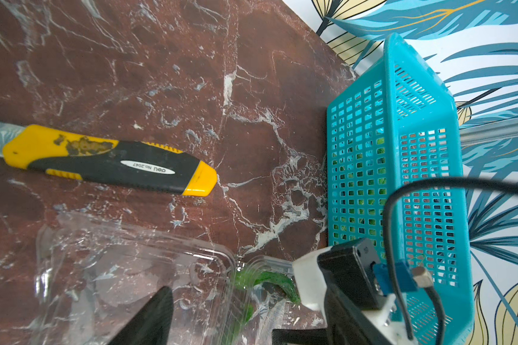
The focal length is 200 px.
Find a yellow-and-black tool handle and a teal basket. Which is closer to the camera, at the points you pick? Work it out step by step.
Yellow-and-black tool handle: pixel (147, 165), depth: about 15.5 cm
Teal basket: pixel (393, 120), depth: about 21.3 cm
Compare the depths: 15.5 < 21.3
Closer to the camera: yellow-and-black tool handle
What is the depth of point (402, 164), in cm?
40.7
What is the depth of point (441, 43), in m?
0.341
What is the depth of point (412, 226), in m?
0.384
